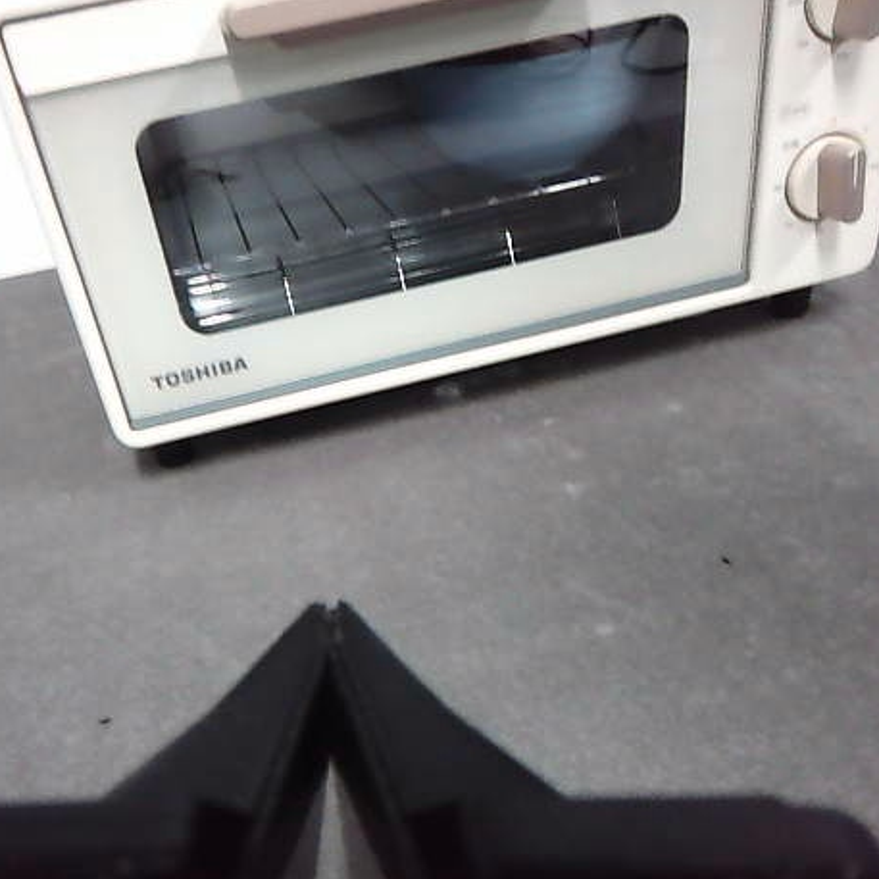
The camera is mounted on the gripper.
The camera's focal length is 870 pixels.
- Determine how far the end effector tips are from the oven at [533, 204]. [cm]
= 29.2
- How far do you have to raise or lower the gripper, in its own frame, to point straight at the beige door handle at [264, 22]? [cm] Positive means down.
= -10.3
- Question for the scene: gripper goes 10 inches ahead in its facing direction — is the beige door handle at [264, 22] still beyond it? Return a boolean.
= False
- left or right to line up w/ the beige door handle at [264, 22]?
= left
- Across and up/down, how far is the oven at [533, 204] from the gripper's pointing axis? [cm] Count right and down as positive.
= (8.5, -4.1)
